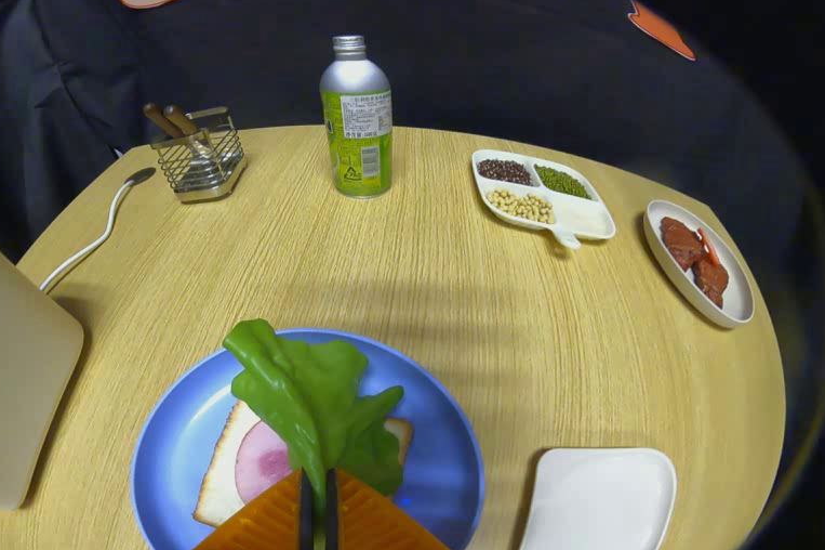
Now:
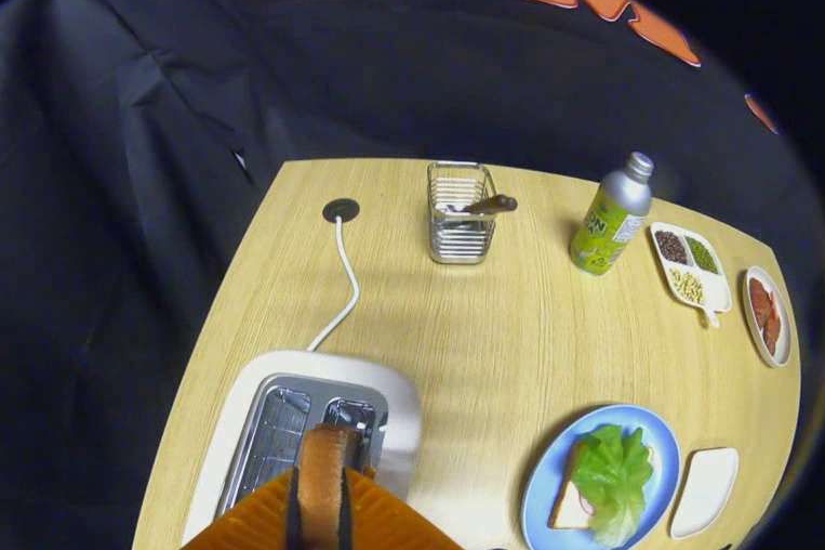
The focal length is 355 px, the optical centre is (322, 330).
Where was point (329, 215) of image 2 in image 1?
[127, 182]
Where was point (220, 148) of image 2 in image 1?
[100, 144]
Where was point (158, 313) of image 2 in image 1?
hidden
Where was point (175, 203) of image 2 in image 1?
[55, 191]
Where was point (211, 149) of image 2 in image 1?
[91, 144]
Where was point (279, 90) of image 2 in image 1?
[149, 88]
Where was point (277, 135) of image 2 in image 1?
[151, 131]
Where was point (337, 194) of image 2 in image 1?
[146, 165]
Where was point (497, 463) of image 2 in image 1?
[151, 397]
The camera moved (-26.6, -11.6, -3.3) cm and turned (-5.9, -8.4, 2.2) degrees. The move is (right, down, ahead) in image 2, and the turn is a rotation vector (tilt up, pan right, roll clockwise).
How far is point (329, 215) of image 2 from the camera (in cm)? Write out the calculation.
Same point in image 1: (127, 182)
Lens distortion: too large to triangulate
Estimated depth ≈ 51.4 cm
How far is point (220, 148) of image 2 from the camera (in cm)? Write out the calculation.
Same point in image 1: (100, 144)
Lens distortion: too large to triangulate
Estimated depth ≈ 72.9 cm
